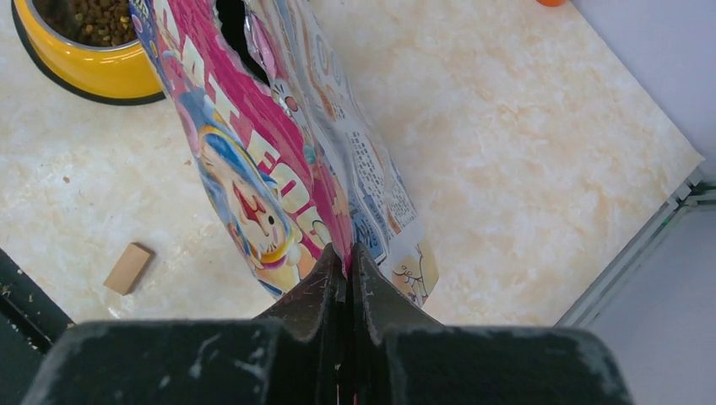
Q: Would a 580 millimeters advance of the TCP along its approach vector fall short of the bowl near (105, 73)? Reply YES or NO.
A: NO
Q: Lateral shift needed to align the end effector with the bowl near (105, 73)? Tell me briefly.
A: It comes to 254 millimeters left.
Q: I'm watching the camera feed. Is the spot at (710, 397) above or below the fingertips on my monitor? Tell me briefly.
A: The spot at (710, 397) appears below the fingertips in the picture.
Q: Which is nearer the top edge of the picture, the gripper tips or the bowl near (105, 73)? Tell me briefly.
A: The bowl near (105, 73) is closer to the top edge than the gripper tips.
